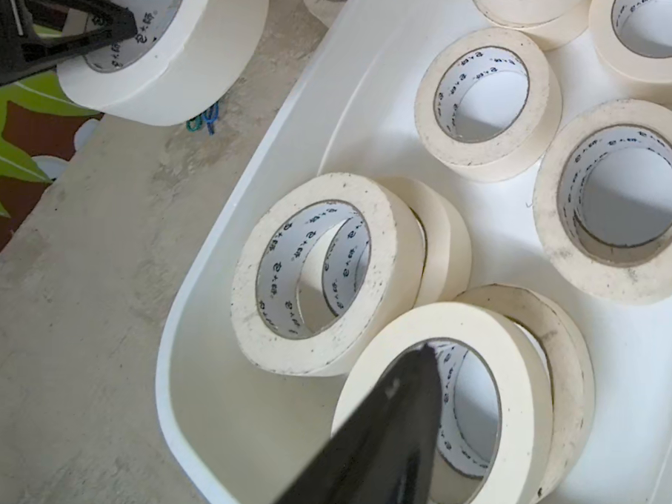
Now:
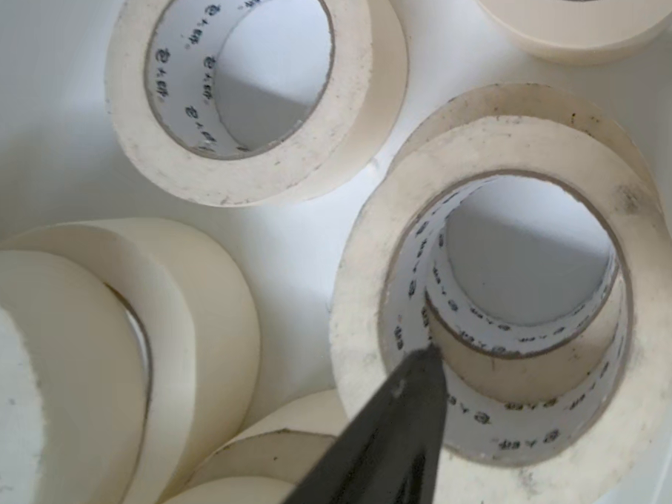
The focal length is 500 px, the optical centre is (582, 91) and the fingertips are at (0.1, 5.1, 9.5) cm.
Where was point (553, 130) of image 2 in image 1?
[646, 105]
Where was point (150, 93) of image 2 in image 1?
[435, 111]
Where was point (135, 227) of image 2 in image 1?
[421, 180]
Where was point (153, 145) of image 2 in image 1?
[436, 136]
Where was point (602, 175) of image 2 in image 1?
[671, 125]
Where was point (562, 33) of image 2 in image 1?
[650, 76]
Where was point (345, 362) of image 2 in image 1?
[540, 215]
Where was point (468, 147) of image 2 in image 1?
[603, 114]
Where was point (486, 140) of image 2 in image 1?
[612, 110]
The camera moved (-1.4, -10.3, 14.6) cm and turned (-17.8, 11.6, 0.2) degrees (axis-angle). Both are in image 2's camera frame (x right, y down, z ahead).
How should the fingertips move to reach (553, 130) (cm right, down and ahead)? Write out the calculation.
In image 1: (646, 105)
Lens distortion: small
Without the rotation = (646, 105) rotated by (17.8, -11.6, -0.2) degrees = (544, -54)
Shift in y = -54 − 130 = -184 px
Pixels from centre = -54 − 91 = -145 px
Depth = (focal length × move down − pixels from centre × move ahead) ÷ shift = (500 × (-10.3) − (-145) × 14.6) ÷ (-184) = (-5150 − (-2117)) ÷ (-184) = -3033 ÷ (-184) = 16.5 cm
Right of the camera = (x − centre x) × depth ÷ focal length = (553 − 582) × 16.5 ÷ 500 = -1.0 cm
Down from the camera = (y − centre y) × depth ÷ focal length = (130 − 91) × 16.5 ÷ 500 = 1.3 cm
Offset = (right, down, depth) − fingertips = (-1.0, 1.3, 16.5) − (0.1, 5.1, 9.5) = (-1.1, -3.8, 7.0) cm
Between the fingers? no
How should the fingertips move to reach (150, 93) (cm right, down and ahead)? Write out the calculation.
In image 1: (435, 111)
Lens distortion: small
Without the rotation = (435, 111) rotated by (17.8, -11.6, -0.2) degrees = (307, -53)
Shift in x = 307 − 150 = 157 px
Pixels from centre = 307 − 582 = -275 px
Depth = (focal length × move right − pixels from centre × move ahead) ÷ shift = (500 × (-1.4) − (-275) × 14.6) ÷ 157 = (-700 − (-4015)) ÷ 157 = 3315 ÷ 157 = 21.1 cm
Right of the camera = (x − centre x) × depth ÷ focal length = (150 − 582) × 21.1 ÷ 500 = -18.2 cm
Down from the camera = (y − centre y) × depth ÷ focal length = (93 − 91) × 21.1 ÷ 500 = 0.1 cm
Offset = (right, down, depth) − fingertips = (-18.2, 0.1, 21.1) − (0.1, 5.1, 9.5) = (-18.3, -5.0, 11.6) cm
Between the fingers? no
